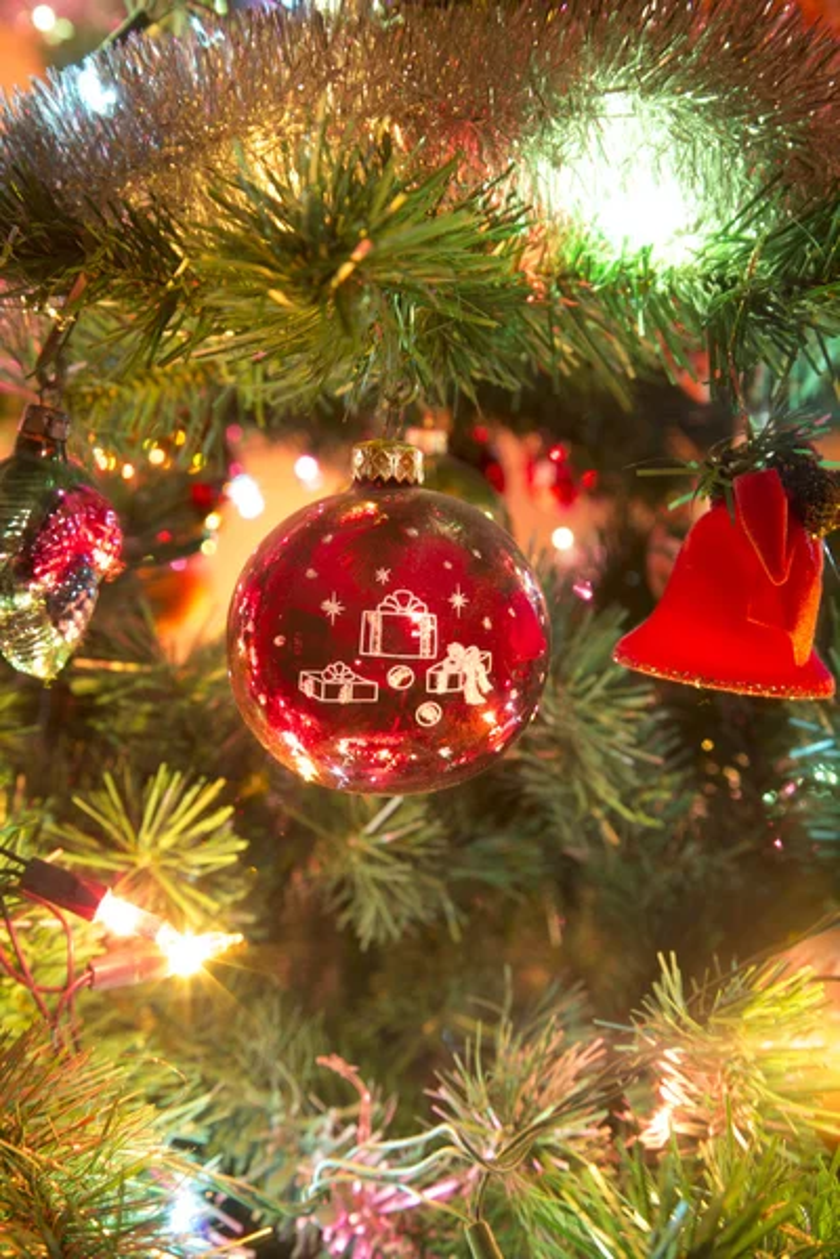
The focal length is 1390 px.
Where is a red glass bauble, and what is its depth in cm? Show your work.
Pixel: (389, 636)
Edge pixels: (381, 792), (397, 443)
Size in pixels = √((397 - 381)² + (792 - 443)²) = 349 px
True size ≈ 6.1 cm
Distance from the camera = focal length × true size / size in pixels = 1390 × 6.1 / 349 = 24.3 cm
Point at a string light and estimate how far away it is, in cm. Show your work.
Pixel: (124, 926)
Edge pixels: (22, 873), (202, 966)
Size in pixels = √((202 - 22)² + (966 - 873)²) = 203 px
True size ≈ 4.1 cm
Distance from the camera = focal length × true size / size in pixels = 1390 × 4.1 / 203 = 28.1 cm
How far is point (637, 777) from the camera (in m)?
0.373
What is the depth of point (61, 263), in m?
0.248
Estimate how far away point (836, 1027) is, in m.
0.283
